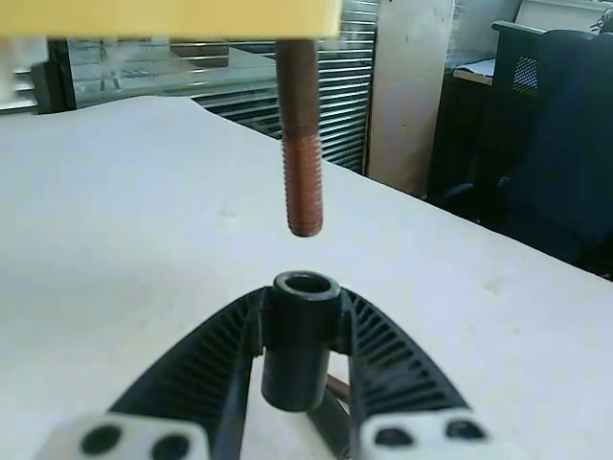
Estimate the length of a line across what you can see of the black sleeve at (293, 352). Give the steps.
True size ~ 4.2 cm
Opposite edges: (278, 407), (315, 273)
Apparent size = sqrt((315 - 278)**2 + (407 - 273)**2) = 139 px
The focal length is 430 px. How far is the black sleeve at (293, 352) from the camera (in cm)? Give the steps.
Depth = focal length * true size / apparent size = 430 * 4.2 / 139 = 13.0 cm
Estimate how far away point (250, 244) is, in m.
0.398
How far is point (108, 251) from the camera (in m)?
0.356
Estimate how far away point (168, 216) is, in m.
0.418
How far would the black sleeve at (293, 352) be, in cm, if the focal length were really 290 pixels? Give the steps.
Depth = focal length * true size / apparent size = 290 * 4.2 / 139 = 8.8 cm
